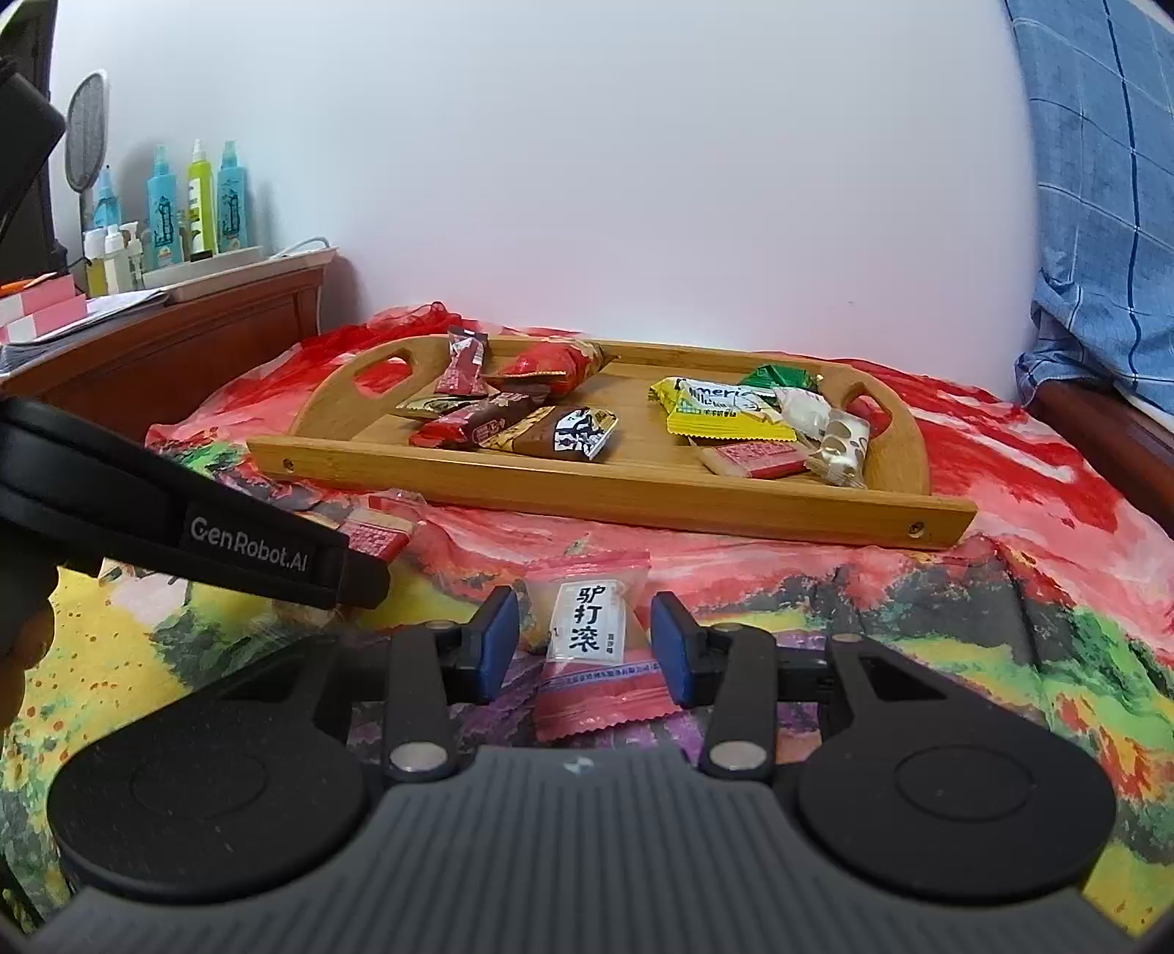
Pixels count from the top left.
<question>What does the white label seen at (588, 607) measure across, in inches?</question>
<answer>About 0.9 in.</answer>
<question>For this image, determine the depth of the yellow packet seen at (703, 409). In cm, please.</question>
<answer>The camera is 31.0 cm from the yellow packet seen at (703, 409).</answer>
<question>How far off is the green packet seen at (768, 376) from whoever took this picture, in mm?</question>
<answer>Roughly 368 mm.</answer>
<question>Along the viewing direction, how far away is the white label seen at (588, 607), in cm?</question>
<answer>Close to 17.0 cm.</answer>
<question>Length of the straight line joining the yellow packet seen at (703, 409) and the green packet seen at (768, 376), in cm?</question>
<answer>Just about 9.0 cm.</answer>
